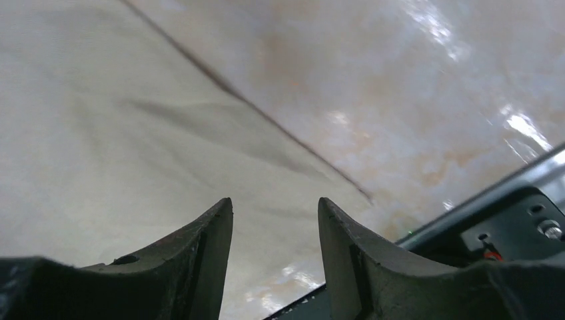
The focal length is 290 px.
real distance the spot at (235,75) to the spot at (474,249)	23 cm
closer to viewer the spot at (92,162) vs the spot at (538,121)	the spot at (538,121)
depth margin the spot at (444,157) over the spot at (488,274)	17 cm
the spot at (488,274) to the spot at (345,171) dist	18 cm
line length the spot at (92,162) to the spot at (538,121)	32 cm
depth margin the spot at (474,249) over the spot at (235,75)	5 cm
